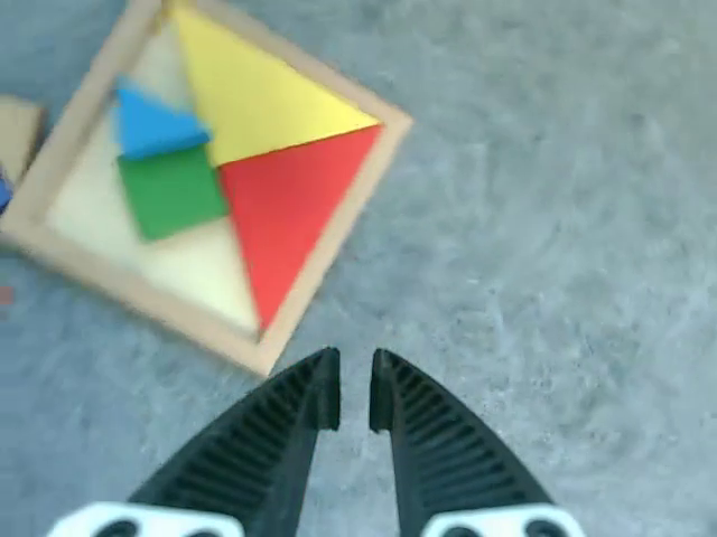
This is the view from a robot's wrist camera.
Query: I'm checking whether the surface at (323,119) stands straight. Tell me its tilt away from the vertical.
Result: 89 deg
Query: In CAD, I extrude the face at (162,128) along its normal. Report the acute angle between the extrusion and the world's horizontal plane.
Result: 73 deg
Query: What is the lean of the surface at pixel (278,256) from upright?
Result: 89 deg
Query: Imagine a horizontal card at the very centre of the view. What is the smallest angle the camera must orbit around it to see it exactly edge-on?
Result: 86 deg
